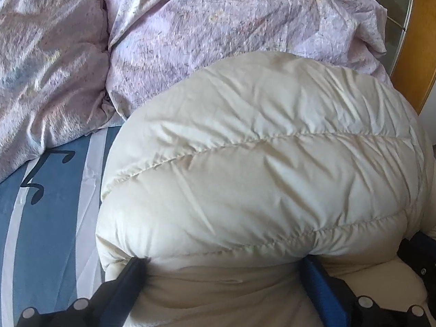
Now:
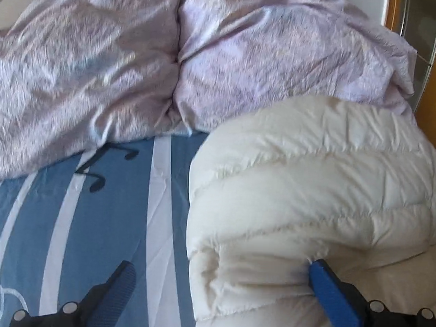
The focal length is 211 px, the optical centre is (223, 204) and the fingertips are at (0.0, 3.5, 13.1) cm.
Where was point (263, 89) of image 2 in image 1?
[197, 60]
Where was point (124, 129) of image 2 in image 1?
[58, 131]
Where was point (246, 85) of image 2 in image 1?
[178, 58]
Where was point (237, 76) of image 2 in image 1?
[166, 52]
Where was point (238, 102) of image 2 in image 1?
[171, 79]
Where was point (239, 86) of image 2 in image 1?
[170, 61]
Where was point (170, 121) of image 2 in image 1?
[104, 113]
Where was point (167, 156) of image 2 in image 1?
[101, 153]
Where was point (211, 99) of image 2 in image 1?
[142, 82]
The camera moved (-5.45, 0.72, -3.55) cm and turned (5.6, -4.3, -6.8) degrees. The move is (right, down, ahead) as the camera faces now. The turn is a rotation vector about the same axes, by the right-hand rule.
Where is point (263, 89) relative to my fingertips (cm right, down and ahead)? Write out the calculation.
Match in image 1: (197, 60)
Lens distortion: too large to triangulate
Depth by eye ≈ 27.9 cm
Right of the camera ≈ 6.0 cm
Down from the camera ≈ -17.2 cm
Offset = (right, down, depth) - fingertips = (6.0, -17.2, 27.9) - (0.0, 3.5, 13.1) = (6.0, -20.7, 14.8) cm
Between the fingers? no
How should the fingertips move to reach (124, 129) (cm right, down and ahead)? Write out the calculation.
Match in image 1: (58, 131)
Lens distortion: too large to triangulate
Depth by eye ≈ 28.2 cm
Right of the camera ≈ -15.0 cm
Down from the camera ≈ -11.5 cm
Offset = (right, down, depth) - fingertips = (-15.0, -11.5, 28.2) - (0.0, 3.5, 13.1) = (-15.0, -15.0, 15.1) cm
Between the fingers? no
